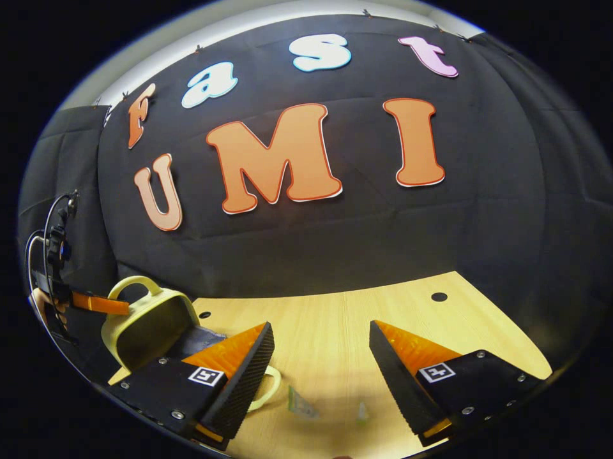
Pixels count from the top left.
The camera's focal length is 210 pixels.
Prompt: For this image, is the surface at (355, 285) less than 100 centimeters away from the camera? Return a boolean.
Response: True

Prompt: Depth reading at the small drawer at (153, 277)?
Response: No small drawer in view

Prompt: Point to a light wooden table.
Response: (340, 319)

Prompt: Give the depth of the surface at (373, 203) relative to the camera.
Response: Approximately 54.1 centimeters

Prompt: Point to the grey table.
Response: No grey table in this image

